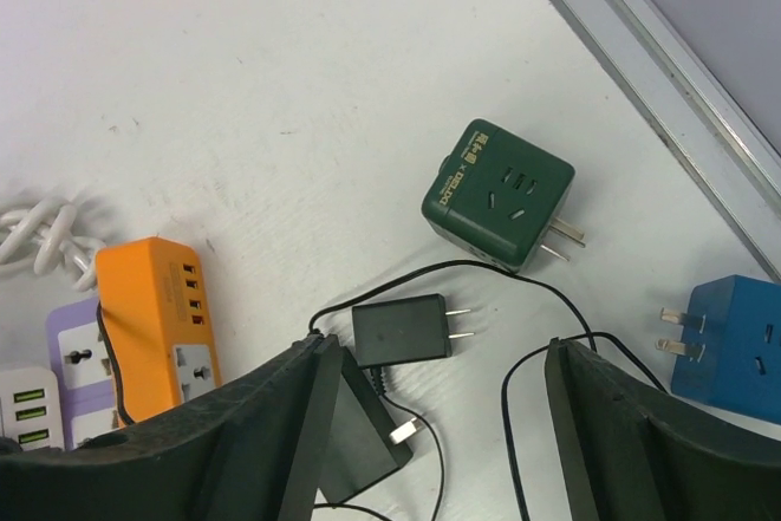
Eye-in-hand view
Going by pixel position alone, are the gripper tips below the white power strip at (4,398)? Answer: Nope.
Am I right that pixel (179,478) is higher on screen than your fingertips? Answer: Nope.
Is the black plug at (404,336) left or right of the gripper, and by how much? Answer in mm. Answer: Probably 21 millimeters left.
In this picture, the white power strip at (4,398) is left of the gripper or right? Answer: The white power strip at (4,398)? left.
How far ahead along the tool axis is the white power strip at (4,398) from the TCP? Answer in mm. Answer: Estimated 49 millimeters.
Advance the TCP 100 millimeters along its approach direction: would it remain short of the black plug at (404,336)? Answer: nope
